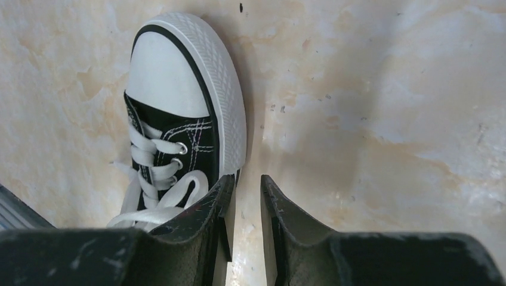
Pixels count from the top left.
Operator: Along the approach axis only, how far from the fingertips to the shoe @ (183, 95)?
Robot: 3.8 cm.
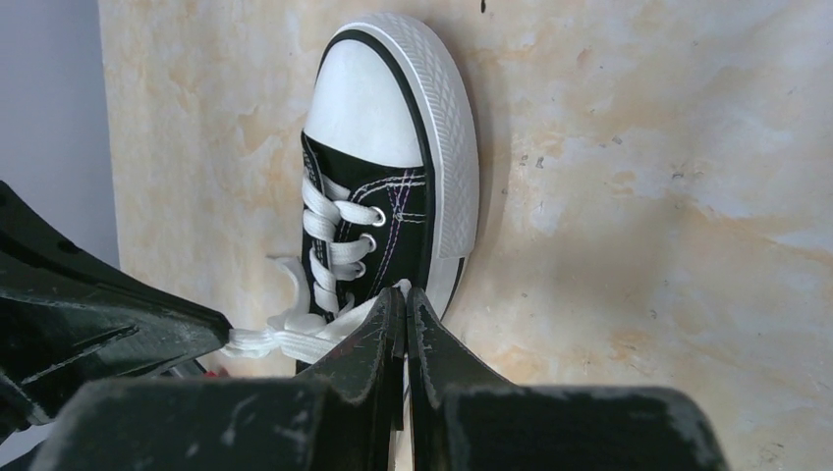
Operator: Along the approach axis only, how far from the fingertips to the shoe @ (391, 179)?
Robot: 4.4 cm.
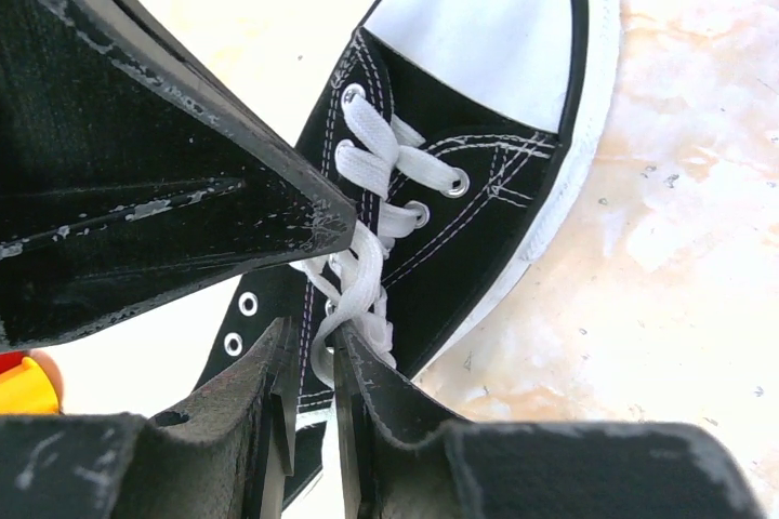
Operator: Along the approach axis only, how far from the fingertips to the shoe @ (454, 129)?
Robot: 3.7 cm.
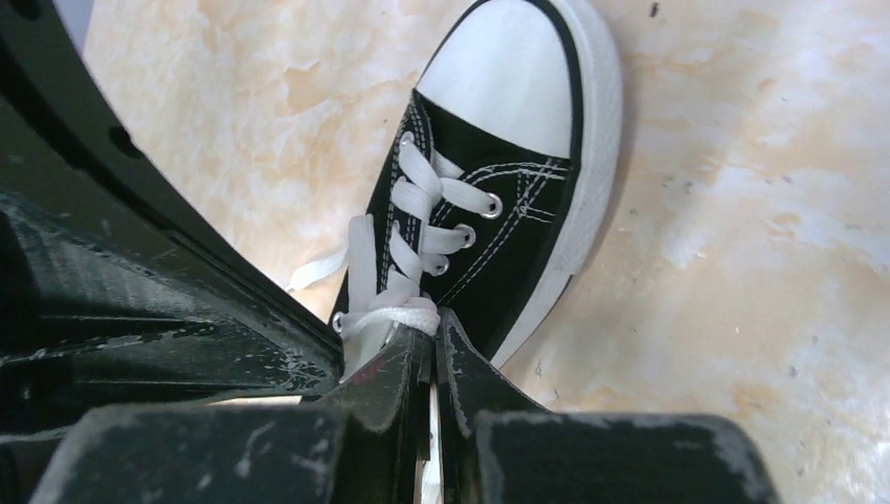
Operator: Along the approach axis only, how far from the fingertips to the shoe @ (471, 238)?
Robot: 3.3 cm.
